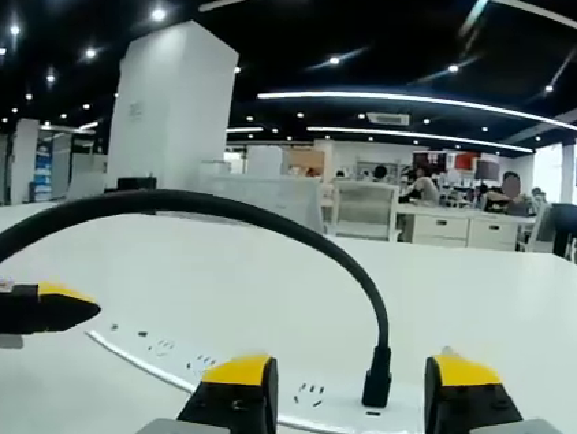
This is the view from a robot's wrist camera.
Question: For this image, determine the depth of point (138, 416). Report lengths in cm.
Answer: 13.2 centimetres from the camera.

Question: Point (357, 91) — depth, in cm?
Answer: 451.4 centimetres, roughly.

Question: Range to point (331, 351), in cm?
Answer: 22.6 centimetres from the camera.

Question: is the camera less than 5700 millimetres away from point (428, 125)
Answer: Yes

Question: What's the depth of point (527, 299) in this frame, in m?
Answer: The camera is 0.295 metres from point (527, 299).

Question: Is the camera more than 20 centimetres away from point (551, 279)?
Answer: Yes

